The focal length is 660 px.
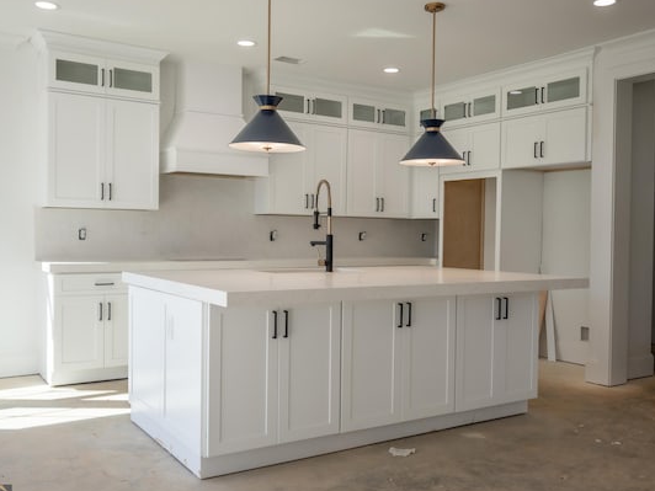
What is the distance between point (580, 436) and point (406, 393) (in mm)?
1053

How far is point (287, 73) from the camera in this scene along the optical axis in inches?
233

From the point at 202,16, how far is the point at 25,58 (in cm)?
165

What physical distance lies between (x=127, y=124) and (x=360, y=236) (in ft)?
9.00

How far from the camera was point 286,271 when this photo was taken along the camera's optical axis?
455 cm

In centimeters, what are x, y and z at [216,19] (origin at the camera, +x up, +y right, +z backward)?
(156, -77, -454)

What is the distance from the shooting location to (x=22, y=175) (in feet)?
17.0

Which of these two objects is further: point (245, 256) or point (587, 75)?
point (245, 256)

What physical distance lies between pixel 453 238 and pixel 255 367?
159 inches

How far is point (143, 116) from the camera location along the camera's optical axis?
5309mm

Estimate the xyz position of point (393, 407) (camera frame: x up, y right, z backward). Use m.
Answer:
(-0.87, 0.35, -3.52)

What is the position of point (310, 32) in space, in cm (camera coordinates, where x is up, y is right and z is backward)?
(156, -12, -481)

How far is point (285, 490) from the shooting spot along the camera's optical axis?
289 cm

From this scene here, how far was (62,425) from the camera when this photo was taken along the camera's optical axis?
384 centimetres

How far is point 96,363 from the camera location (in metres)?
4.92

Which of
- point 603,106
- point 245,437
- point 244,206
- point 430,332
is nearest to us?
point 245,437

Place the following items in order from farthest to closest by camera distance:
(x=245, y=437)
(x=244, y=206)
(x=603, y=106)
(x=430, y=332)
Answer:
(x=244, y=206) > (x=603, y=106) > (x=430, y=332) > (x=245, y=437)

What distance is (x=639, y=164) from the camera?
5.25 meters

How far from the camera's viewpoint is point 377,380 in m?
3.47

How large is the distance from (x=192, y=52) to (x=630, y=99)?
3486 mm

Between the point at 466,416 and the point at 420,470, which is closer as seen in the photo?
the point at 420,470

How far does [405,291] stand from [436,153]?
114cm
